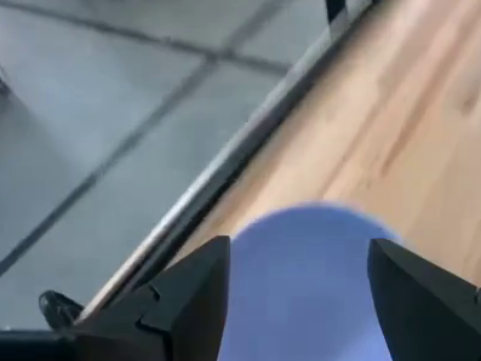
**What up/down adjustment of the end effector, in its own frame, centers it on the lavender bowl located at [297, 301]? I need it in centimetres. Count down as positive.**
13.8

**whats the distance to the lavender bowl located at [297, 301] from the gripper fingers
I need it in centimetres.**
22.0

